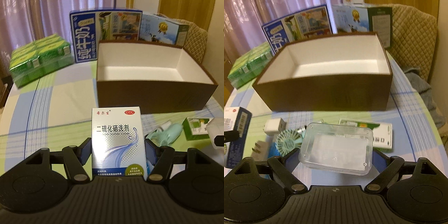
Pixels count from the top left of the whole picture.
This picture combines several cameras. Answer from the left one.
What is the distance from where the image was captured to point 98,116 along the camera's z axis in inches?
6.28

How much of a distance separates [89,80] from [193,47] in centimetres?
74.4

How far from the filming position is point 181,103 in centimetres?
32.3

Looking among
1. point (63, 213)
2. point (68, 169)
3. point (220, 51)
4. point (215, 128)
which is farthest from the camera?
point (220, 51)

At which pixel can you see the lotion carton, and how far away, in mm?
[118,141], 145 mm

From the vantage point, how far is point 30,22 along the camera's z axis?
874 millimetres

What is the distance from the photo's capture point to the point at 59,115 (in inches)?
13.61

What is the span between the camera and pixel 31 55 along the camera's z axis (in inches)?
15.34

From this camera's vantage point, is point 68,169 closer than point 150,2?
Yes

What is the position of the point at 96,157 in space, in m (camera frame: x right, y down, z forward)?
(-0.017, 0.050, 0.137)

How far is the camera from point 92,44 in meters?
0.46

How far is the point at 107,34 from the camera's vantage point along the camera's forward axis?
0.44 m

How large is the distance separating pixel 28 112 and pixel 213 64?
1167mm

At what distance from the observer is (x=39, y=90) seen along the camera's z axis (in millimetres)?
410

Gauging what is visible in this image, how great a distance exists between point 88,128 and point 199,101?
1.089 feet

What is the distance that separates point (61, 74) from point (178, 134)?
1.493 ft

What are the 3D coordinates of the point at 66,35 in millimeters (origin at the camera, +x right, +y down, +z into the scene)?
(-525, -851, 1195)

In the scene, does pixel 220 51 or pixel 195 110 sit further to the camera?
pixel 220 51

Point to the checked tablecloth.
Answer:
(53,110)
